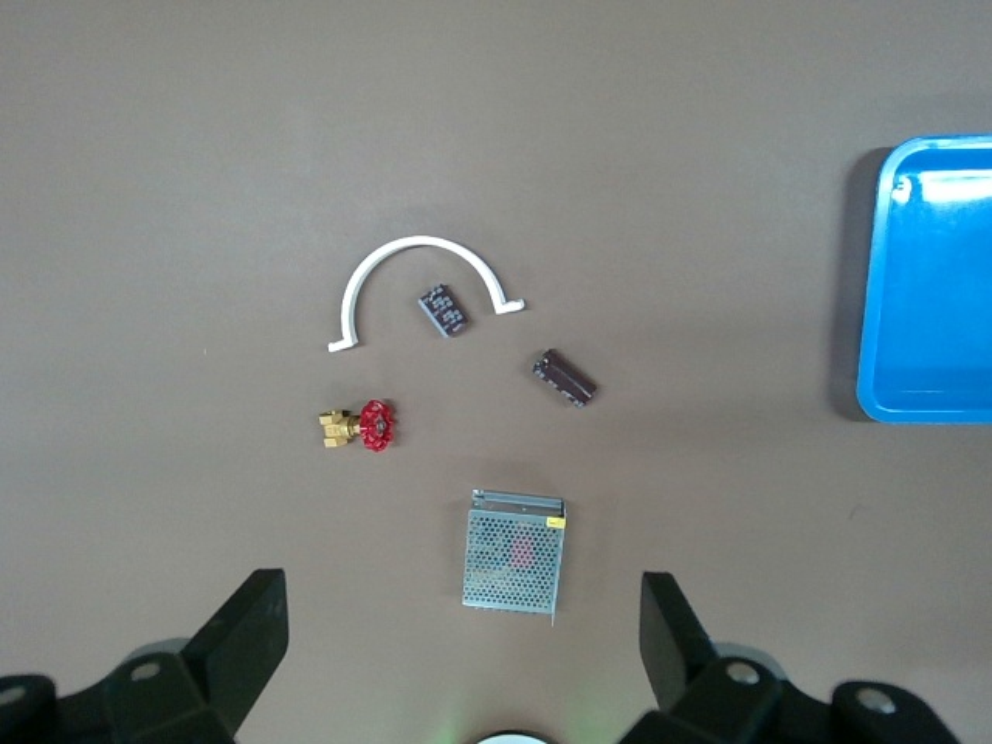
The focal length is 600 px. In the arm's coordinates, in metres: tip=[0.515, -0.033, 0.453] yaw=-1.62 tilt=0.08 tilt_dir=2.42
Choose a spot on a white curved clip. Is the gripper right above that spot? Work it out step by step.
White curved clip: at (504, 306)
Going straight down, the gripper lands at: (513, 370)
Offset right in the image ≈ -0.007 m
Offset up in the image ≈ 0.067 m
Image right, in the arm's axes = (cos(yaw), sin(yaw)) = (cos(-1.62), sin(-1.62)) = (-0.049, -0.999)
Image up, in the arm's axes = (-sin(yaw), cos(yaw)) = (0.999, -0.049)
Move = offset right × image right + offset up × image up = -0.007 × (-0.049, -0.999) + 0.067 × (0.999, -0.049) = (0.067, 0.004) m
Target = tip + move = (0.515, -0.033) + (0.067, 0.004) = (0.582, -0.029) m
Length of the move = √(0.067² + 0.004²) = 0.067 m
Lined up (within 0.02 m)? 0.067 ≥ 0.02, so no
